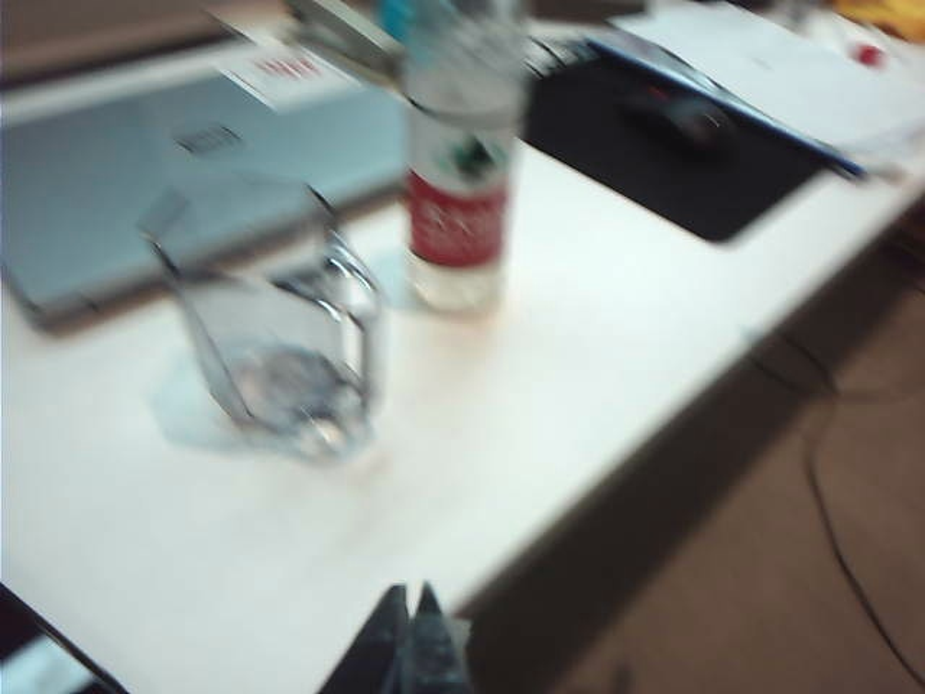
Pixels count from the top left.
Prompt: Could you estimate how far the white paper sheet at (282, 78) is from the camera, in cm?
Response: 57.2 cm

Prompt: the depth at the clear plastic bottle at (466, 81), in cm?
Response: 30.8 cm

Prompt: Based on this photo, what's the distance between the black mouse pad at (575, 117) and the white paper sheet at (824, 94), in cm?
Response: 27.0 cm

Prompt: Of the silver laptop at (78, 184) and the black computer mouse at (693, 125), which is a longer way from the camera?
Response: The black computer mouse

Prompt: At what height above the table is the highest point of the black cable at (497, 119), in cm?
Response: 13.0 cm

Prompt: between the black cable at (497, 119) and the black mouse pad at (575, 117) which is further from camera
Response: The black mouse pad

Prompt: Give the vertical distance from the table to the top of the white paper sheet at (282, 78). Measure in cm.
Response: 2.4 cm

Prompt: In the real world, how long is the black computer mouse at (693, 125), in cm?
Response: 10.2 cm

